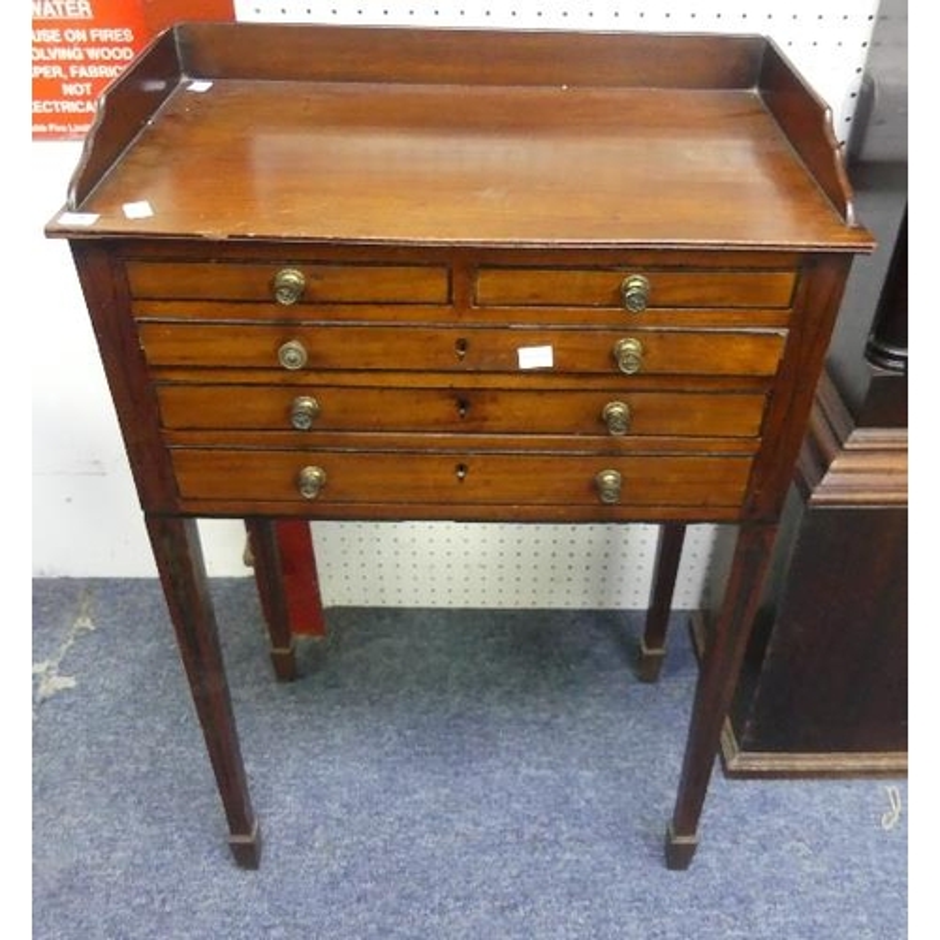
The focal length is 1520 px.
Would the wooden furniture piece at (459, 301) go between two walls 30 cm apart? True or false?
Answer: False
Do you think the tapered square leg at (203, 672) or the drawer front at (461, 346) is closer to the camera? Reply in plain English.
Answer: The drawer front is closer.
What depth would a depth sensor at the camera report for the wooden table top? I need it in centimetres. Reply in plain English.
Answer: About 121.5 cm.
